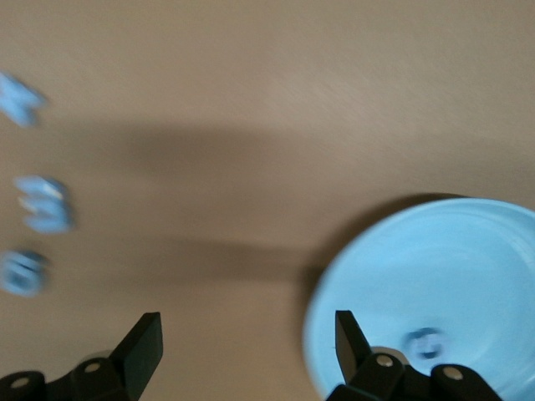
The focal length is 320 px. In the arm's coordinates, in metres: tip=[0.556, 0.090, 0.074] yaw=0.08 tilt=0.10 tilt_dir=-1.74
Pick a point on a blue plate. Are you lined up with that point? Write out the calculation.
Blue plate: pixel (435, 283)
Going straight down, the gripper lands at: (256, 260)
Error right in the picture: about 0.133 m
Error up in the picture: about -0.018 m
Picture right, in the arm's axes = (cos(yaw), sin(yaw)) = (cos(0.08), sin(0.08)) = (0.997, 0.080)
Picture up, in the arm's axes = (-sin(yaw), cos(yaw)) = (-0.080, 0.997)
Move = error right * picture right + error up * picture up = 0.133 * (0.997, 0.080) + (-0.018) * (-0.080, 0.997) = (0.134, -0.007) m
Goal = tip + move = (0.556, 0.090) + (0.134, -0.007) = (0.690, 0.083) m
Distance to move = sqrt(0.134^2 + (-0.007)^2) = 0.134 m
Lined up (within 0.02 m)? 0.134 >= 0.02, so no
